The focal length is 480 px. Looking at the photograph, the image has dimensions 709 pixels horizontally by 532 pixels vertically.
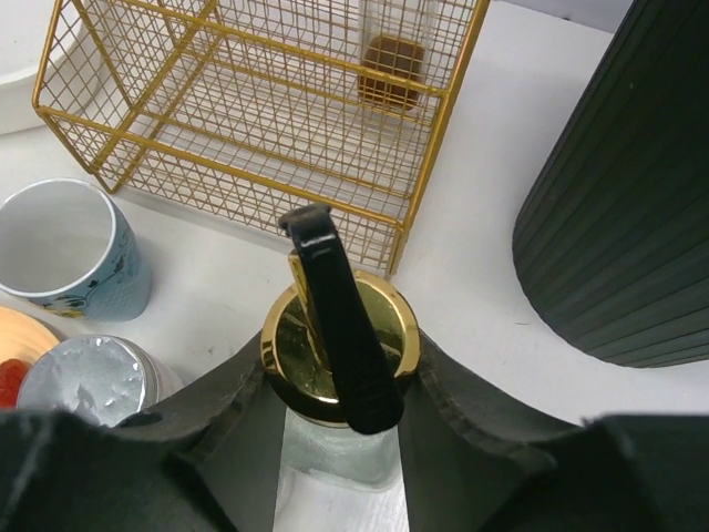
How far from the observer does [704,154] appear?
18.9cm

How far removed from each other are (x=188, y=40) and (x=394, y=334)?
444 mm

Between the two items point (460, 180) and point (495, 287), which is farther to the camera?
point (460, 180)

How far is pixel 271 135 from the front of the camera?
0.446 meters

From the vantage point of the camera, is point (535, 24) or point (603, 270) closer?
point (603, 270)

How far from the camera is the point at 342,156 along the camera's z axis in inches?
17.18

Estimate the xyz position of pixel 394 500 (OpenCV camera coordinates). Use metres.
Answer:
(0.028, 0.163, 0.330)

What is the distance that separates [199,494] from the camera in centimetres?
5.6

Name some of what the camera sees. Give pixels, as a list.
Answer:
- clear glass bottle (336, 454)

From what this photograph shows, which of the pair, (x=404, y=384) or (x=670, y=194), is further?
(x=670, y=194)

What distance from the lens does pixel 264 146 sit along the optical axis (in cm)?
43.7

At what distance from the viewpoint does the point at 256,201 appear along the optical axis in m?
0.416

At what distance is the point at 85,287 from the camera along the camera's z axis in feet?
0.925

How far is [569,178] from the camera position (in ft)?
0.950

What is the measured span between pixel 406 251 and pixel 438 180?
0.079 metres

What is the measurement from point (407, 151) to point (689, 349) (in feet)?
0.880

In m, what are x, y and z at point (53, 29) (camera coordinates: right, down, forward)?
(-0.192, -0.151, 0.300)

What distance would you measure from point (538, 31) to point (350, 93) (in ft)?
0.741
